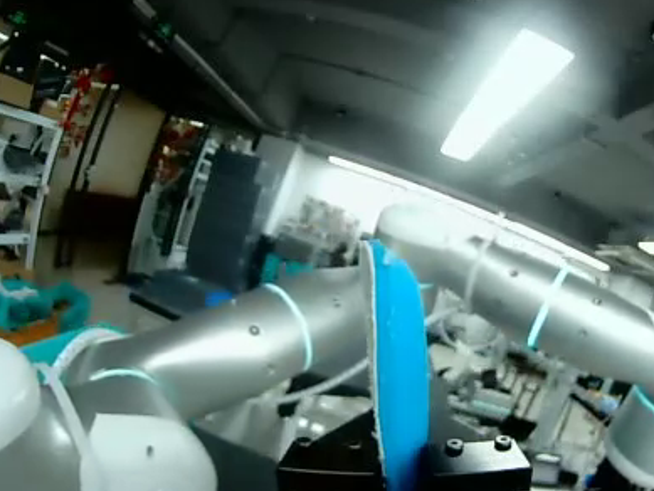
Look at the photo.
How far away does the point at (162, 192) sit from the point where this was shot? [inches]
Roughly 164.4 in.

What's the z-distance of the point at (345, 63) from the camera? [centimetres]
It's 343.6 cm away.

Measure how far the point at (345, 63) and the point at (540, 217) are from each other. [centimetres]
Approximately 333.3 cm.

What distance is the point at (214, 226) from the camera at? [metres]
The camera is 1.907 m from the point at (214, 226).

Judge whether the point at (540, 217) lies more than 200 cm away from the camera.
yep

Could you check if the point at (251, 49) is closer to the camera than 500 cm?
yep

